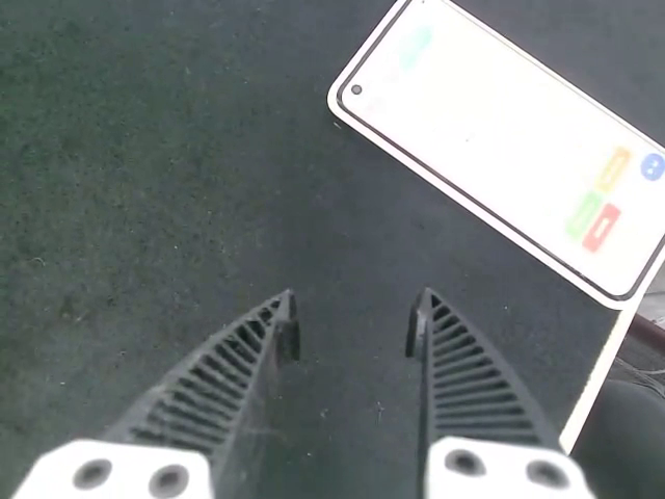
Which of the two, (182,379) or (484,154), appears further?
(484,154)

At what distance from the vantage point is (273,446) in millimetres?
196

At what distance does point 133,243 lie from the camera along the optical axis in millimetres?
203

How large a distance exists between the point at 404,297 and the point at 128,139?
0.14 metres

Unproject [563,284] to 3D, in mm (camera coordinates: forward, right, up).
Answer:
(207, 104, -18)

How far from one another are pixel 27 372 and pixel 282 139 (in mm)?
144

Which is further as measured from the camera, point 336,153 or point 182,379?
point 336,153

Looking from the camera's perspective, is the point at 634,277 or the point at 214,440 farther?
the point at 634,277

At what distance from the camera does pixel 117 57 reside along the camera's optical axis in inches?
8.35

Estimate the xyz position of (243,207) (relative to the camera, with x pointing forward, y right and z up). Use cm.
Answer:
(20.6, -3.6, 1.5)

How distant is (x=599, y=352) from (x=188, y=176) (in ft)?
0.64

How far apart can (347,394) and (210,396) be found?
0.11m

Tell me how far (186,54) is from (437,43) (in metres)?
0.11

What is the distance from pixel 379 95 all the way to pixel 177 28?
97 mm

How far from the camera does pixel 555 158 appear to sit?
0.21 m

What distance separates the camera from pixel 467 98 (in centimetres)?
21.4

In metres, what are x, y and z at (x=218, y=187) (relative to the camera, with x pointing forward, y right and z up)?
(0.207, -0.047, 0.024)

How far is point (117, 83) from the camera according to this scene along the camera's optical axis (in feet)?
0.69

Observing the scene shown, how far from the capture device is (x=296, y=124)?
0.694ft

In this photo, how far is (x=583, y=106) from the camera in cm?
21.6

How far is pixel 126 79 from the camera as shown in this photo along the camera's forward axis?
0.692 feet
